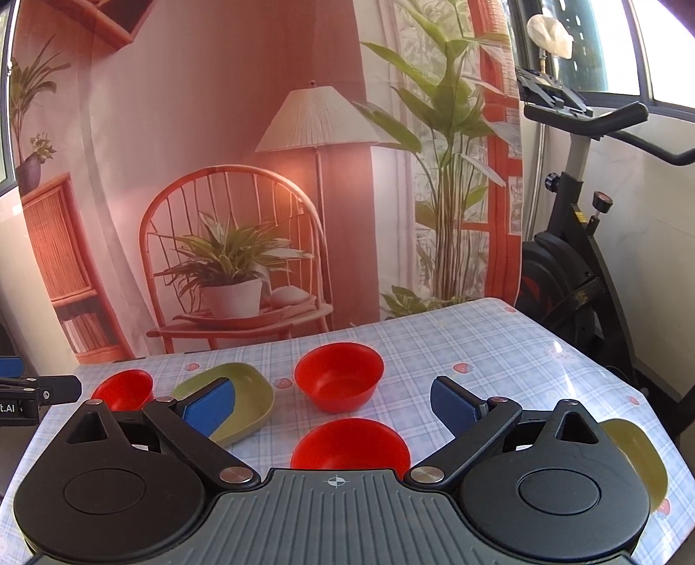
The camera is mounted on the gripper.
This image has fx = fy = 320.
Which lies at a shorter distance from the camera: the spot at (570, 205) or the spot at (568, 392)? Reply in plain English. -> Going with the spot at (568, 392).
Between the spot at (258, 312) and the spot at (470, 319), which is further from where the shot was taken? Reply in plain English. -> That's the spot at (258, 312).
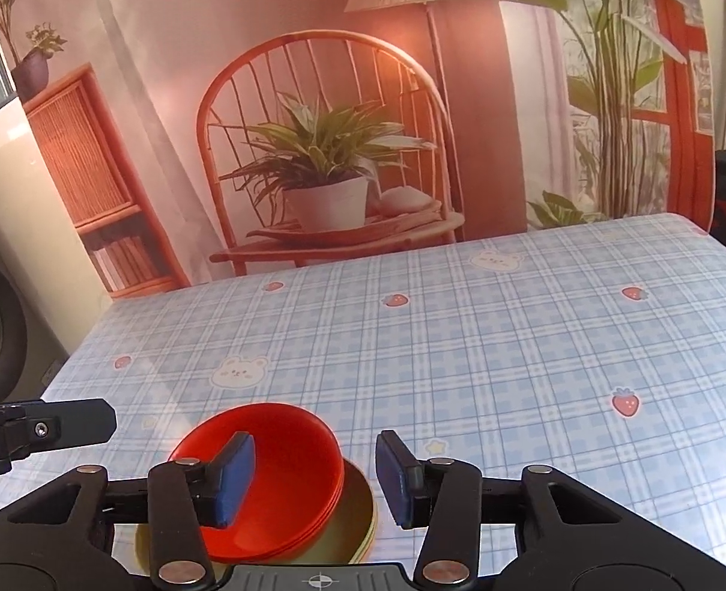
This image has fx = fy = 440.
Which lies at a shorter distance from the camera: the spot at (367, 422) or the spot at (620, 91)? Reply in plain English. -> Going with the spot at (367, 422).
Between the spot at (654, 248) and the spot at (594, 153), which is further from where the shot was taken? Reply in plain English. -> That's the spot at (594, 153).
